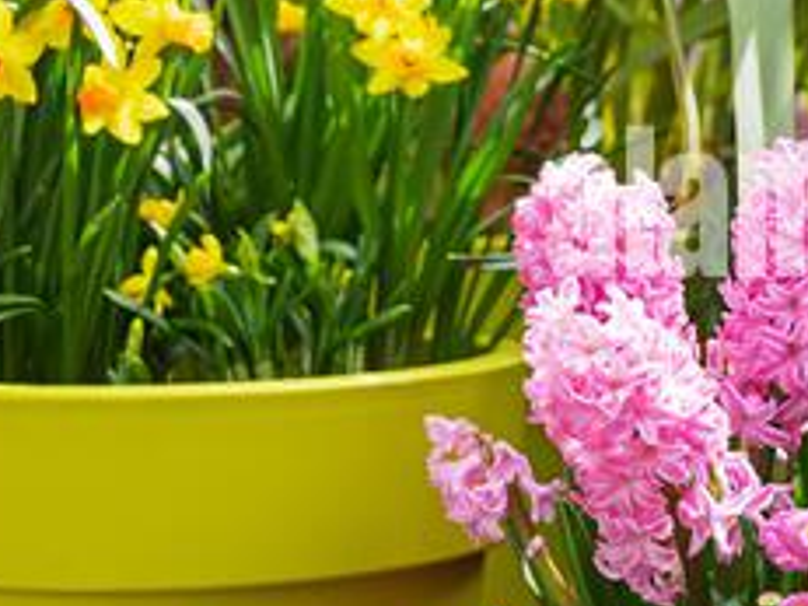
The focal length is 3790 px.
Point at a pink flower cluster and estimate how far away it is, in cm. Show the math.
Position in the image: (624, 425)
Edges: (571, 281), (673, 600)
Span in the image = √((673 − 571)² + (600 − 281)²) = 335 px
Physical span ≈ 14.6 cm
Distance from the camera = focal length × physical span ÷ span in the image = 3790 × 14.6 ÷ 335 = 165.2 cm
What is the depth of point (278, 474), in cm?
190.4
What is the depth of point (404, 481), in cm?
194.2
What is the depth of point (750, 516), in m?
1.771
